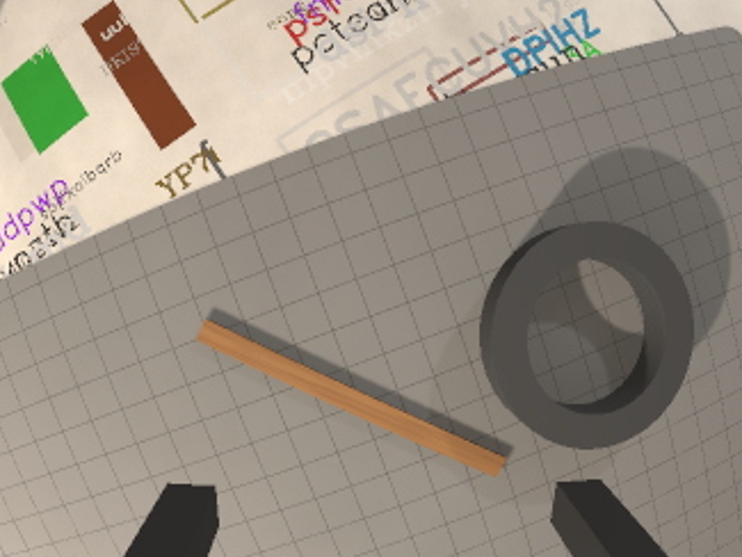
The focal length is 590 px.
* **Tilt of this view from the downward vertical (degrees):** 3
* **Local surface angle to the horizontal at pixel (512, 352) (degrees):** 0
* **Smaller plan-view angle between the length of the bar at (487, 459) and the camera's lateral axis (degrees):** 26
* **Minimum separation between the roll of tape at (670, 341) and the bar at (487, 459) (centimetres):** 2.0
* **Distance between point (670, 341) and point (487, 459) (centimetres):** 11.1
